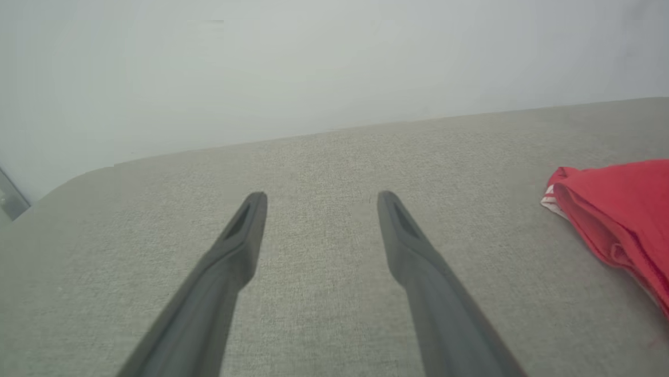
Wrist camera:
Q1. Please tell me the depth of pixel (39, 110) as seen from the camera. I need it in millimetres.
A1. ~552 mm

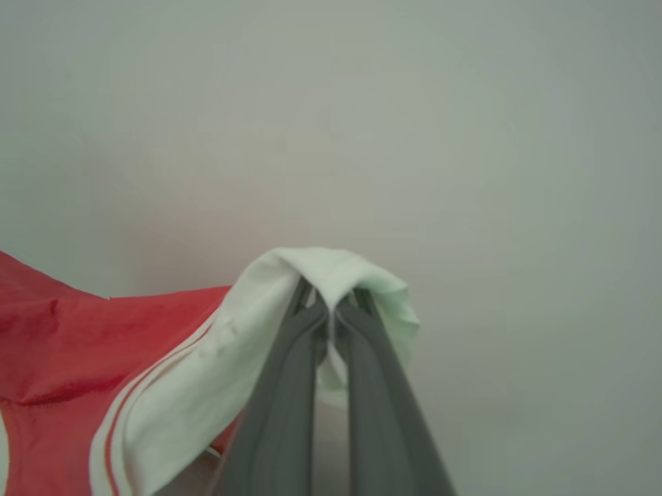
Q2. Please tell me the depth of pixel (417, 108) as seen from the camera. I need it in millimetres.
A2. ~251 mm

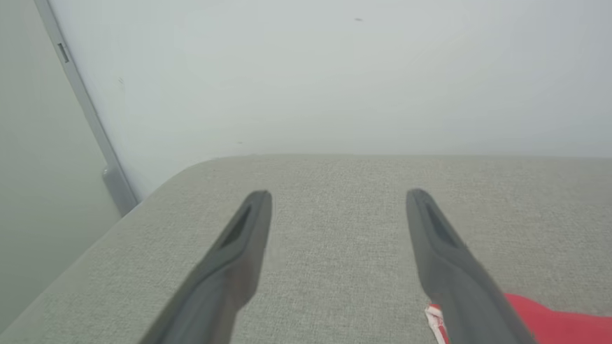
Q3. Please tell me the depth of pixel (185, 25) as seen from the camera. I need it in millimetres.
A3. ~667 mm

